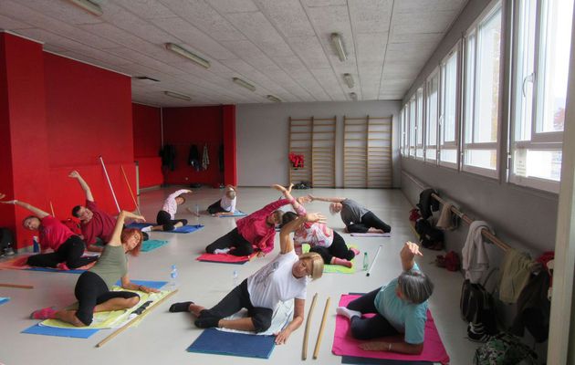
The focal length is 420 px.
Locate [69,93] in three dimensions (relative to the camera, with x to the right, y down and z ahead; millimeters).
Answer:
(-3557, -1454, 6859)

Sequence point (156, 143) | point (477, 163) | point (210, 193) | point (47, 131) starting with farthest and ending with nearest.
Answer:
point (156, 143) > point (210, 193) > point (47, 131) > point (477, 163)

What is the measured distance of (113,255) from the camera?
348 centimetres

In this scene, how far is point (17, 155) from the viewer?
5.39 m

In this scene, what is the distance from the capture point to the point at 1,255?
5.24m

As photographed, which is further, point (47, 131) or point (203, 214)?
point (203, 214)

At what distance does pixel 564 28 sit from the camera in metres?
2.56

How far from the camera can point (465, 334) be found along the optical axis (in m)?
2.99

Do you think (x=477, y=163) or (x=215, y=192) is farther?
(x=215, y=192)

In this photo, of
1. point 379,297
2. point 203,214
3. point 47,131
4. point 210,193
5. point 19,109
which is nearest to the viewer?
point 379,297

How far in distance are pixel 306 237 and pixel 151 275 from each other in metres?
1.78

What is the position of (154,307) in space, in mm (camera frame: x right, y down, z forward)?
(-1123, 1053, 3549)

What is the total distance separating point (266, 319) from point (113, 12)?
3.80 m

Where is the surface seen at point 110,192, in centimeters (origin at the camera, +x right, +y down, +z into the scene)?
(-325, 18, 773)

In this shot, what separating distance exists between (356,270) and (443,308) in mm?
1210

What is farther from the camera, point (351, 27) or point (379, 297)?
point (351, 27)

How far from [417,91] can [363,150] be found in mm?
4432

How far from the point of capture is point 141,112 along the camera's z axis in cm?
1348

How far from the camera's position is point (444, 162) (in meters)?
5.88

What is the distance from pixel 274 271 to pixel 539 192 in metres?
1.84

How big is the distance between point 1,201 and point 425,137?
6763 millimetres

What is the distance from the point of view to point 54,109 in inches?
259

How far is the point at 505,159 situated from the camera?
3.25 metres
